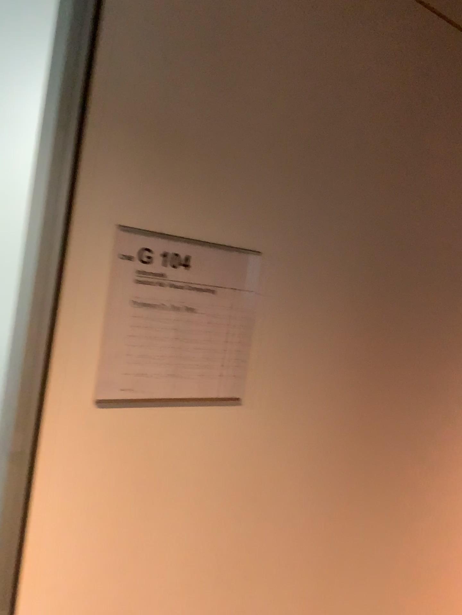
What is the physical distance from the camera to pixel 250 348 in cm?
74

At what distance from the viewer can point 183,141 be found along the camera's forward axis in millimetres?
641

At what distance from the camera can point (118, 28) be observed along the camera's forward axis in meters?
0.58

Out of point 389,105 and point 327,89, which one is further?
point 389,105

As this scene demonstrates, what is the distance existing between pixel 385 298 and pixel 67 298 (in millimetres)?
537

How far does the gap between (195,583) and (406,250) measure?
63 centimetres

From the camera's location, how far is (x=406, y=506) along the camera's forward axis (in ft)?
3.25

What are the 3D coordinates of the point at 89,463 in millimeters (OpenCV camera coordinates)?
(-172, 199, 625)

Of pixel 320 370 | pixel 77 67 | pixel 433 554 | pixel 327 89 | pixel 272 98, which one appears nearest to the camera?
pixel 77 67

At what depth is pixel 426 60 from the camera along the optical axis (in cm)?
87

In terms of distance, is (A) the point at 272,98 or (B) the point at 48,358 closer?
(B) the point at 48,358

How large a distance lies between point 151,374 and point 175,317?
80 mm

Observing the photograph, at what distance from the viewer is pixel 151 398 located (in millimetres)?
655

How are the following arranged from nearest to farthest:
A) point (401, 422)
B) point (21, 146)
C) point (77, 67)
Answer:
1. point (77, 67)
2. point (21, 146)
3. point (401, 422)

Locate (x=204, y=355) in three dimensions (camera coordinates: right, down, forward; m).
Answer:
(-0.03, 0.07, 0.69)

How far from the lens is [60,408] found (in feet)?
1.97

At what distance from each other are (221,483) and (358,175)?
0.52m

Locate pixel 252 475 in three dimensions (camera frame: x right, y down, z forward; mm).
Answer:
(34, 263, 768)

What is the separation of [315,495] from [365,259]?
398 mm

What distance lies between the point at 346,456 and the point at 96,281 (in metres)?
0.53

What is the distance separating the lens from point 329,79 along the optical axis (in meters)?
0.76

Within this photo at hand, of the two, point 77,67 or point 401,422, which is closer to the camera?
point 77,67

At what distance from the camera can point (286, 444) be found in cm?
80
